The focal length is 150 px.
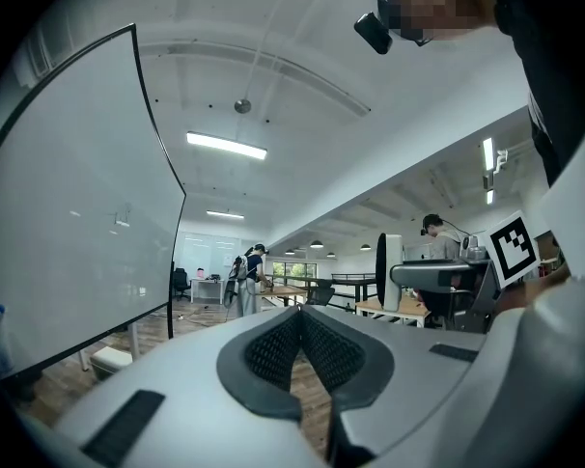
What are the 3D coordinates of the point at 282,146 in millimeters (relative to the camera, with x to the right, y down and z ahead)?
(-224, -1902, 2879)

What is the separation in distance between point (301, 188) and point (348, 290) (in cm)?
341.0

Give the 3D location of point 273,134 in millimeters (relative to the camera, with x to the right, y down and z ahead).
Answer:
(-382, -1991, 2585)

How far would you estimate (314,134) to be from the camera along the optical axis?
2.556 meters

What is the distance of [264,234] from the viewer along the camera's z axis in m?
6.152

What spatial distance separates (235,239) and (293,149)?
4.090 metres

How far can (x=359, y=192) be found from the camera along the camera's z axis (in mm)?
2019

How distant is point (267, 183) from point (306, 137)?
1.993 m

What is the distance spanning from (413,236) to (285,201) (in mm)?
5795

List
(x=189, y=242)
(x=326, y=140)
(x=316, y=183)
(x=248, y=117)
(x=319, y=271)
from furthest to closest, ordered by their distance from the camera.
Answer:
(x=319, y=271), (x=189, y=242), (x=316, y=183), (x=326, y=140), (x=248, y=117)

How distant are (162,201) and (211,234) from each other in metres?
5.026

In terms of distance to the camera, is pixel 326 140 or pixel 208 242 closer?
pixel 326 140

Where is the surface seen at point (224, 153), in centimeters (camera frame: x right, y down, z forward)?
(-161.2, -190.0, 303.6)

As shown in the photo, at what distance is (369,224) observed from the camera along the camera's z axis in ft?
19.925

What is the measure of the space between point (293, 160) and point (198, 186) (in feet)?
10.864

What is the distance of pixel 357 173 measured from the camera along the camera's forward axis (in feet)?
6.851

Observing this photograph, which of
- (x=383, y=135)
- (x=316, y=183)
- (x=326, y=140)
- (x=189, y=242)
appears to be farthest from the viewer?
(x=189, y=242)

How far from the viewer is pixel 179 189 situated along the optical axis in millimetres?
954

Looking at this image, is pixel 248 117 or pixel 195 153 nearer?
pixel 248 117

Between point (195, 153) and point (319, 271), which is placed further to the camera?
point (319, 271)

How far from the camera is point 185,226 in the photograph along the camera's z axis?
4.804m

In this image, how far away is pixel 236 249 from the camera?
552.7cm

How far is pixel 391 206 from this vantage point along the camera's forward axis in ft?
16.477
